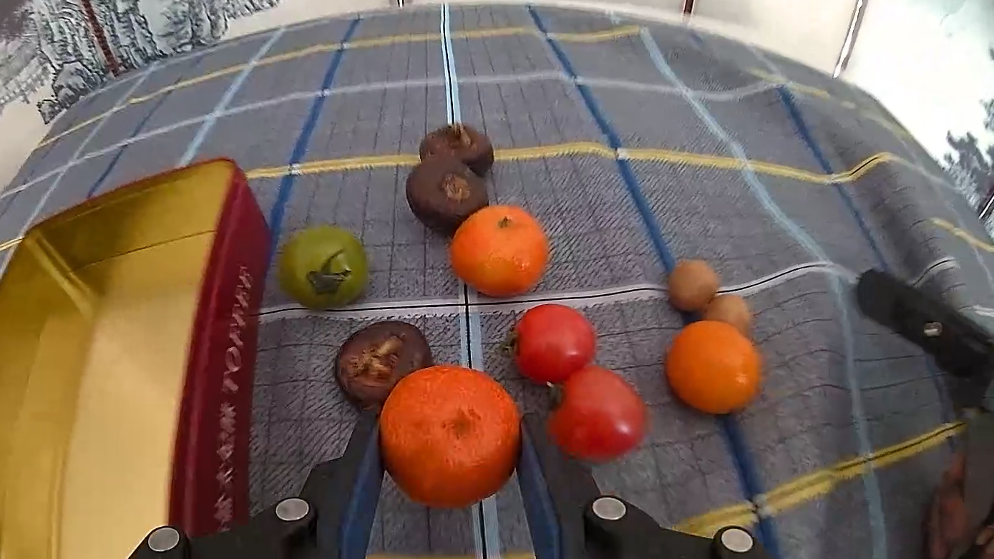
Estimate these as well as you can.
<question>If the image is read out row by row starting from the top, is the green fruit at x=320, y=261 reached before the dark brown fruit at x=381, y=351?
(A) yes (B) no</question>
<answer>A</answer>
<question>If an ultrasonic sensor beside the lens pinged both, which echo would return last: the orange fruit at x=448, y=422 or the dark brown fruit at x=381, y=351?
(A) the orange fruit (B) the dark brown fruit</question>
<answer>B</answer>
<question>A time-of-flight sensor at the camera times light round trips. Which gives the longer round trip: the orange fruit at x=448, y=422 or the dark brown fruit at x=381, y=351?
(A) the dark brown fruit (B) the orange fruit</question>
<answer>A</answer>
